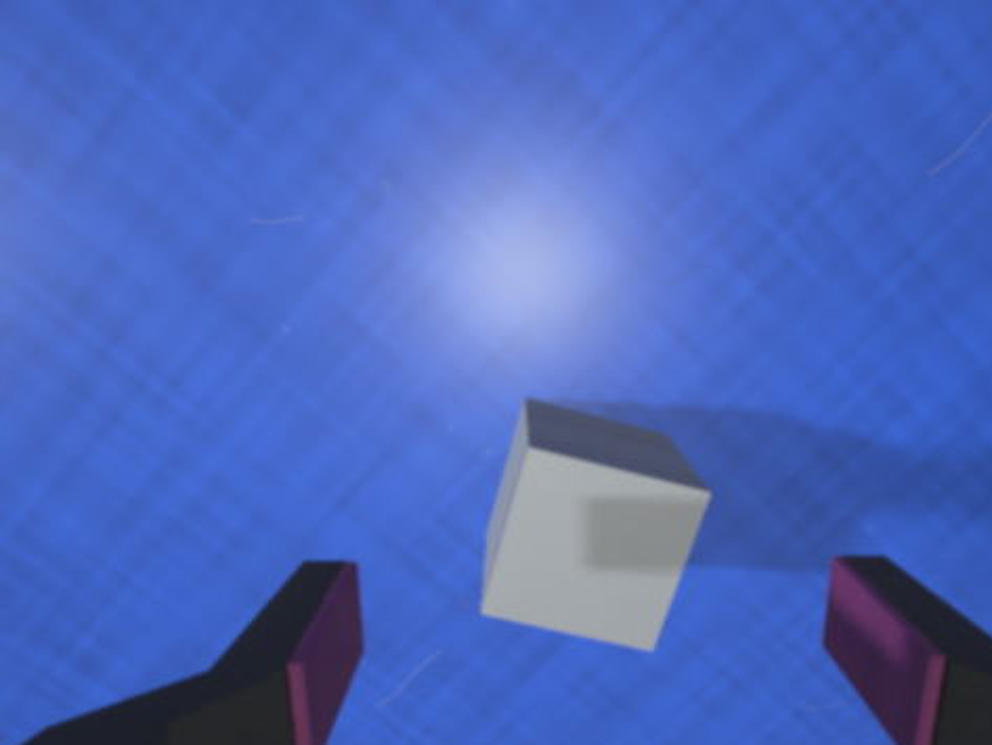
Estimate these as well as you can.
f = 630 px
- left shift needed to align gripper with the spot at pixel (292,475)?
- Yep.
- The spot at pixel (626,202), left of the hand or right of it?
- Going by the photo, right.
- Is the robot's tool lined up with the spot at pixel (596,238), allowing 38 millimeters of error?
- Nope.
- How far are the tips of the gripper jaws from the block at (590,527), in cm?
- Approximately 2.9 centimeters.
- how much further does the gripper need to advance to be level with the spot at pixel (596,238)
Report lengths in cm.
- I'd say 6.5 centimeters.
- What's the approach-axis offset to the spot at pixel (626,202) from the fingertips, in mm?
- About 65 millimeters, forward only.
